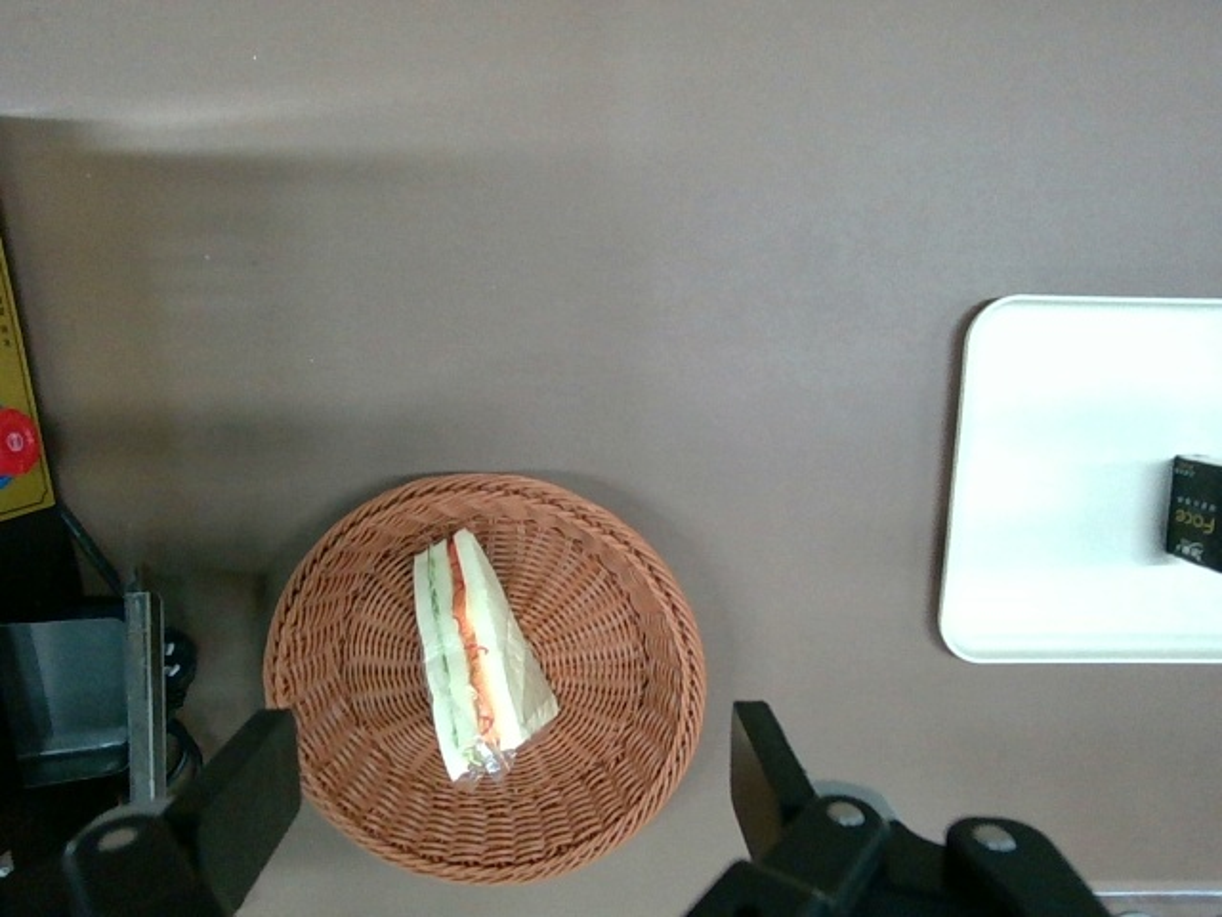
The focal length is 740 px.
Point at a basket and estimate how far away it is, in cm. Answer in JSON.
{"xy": [631, 631], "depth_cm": 52.6}
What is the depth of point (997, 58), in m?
0.484
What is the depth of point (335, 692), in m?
0.518
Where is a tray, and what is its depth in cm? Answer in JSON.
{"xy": [1068, 480], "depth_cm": 53.0}
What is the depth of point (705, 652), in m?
0.548
